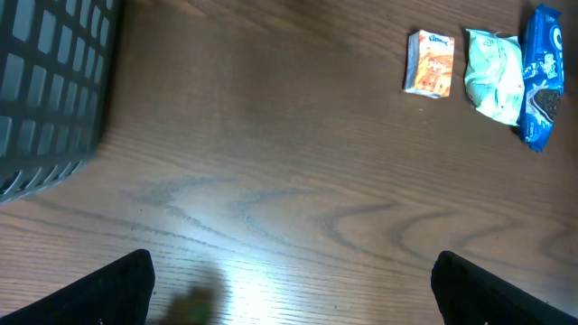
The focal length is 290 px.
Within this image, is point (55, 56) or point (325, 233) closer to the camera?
point (55, 56)

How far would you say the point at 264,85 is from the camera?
1.156 feet

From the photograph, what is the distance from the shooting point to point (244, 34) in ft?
1.139

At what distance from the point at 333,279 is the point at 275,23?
12.79 inches

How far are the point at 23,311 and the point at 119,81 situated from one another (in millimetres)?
326

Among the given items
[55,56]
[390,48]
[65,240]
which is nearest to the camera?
[55,56]

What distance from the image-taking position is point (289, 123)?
1.176 ft

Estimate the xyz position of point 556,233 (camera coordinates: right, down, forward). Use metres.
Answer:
(0.386, 0.102, 0.422)

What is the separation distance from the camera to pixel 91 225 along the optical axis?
32.7 cm

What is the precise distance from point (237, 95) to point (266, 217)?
0.150 metres

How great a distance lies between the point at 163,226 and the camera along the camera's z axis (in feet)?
1.112

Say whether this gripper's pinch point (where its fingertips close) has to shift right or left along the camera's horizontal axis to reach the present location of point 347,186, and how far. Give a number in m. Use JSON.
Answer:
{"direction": "right", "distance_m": 0.072}

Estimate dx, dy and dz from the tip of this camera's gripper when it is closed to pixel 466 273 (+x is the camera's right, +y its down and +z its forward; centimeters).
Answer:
(4.8, -0.4, -1.8)

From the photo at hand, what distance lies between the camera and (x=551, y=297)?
1.386ft

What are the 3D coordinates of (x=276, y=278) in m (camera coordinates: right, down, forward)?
(-0.018, 0.142, 0.361)

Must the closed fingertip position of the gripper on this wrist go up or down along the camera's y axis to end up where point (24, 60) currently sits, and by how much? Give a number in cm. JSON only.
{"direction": "up", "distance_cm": 9.8}

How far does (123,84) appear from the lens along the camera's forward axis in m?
0.328

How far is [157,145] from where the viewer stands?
0.335 m

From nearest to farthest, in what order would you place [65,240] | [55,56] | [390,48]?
1. [55,56]
2. [65,240]
3. [390,48]

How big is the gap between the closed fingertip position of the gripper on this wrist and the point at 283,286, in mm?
293

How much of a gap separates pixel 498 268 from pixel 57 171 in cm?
53.8

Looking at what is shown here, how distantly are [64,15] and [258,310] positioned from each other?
34.8 cm

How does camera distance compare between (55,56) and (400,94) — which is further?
(400,94)

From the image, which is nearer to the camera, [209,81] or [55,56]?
[55,56]

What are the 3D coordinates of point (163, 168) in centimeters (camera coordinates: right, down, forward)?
(-14.8, 0.6, 33.7)

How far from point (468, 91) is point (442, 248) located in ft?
0.699

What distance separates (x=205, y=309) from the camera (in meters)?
0.348
